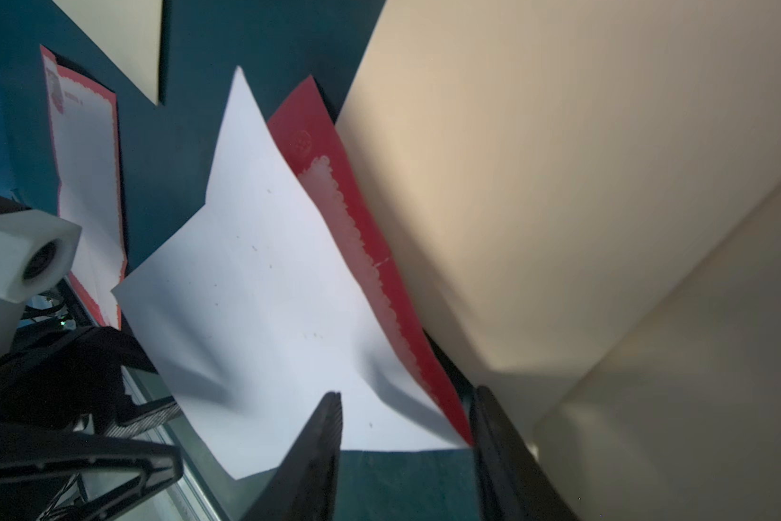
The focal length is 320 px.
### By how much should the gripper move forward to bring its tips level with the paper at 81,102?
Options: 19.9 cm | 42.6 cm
19.9 cm

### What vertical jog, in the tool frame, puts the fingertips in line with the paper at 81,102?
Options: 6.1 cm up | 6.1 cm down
6.1 cm up

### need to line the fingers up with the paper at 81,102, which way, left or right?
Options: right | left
left

